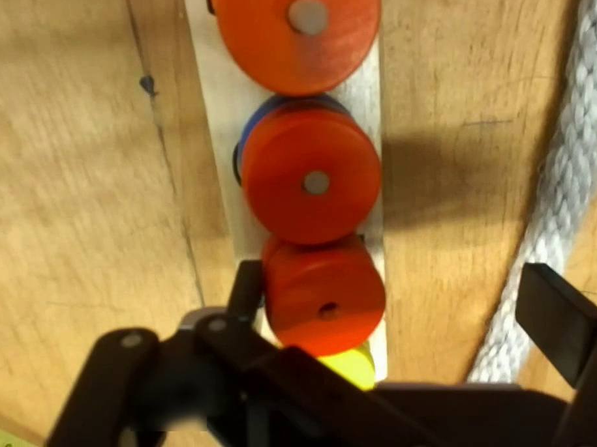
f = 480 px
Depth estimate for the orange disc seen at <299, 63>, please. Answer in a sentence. Relative to the camera, the orange disc seen at <299, 63> sits at a depth of 116 mm.
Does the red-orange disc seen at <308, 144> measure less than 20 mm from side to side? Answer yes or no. no
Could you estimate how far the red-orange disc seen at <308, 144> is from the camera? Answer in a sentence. In this image, the depth of the red-orange disc seen at <308, 144> is roughly 125 mm.
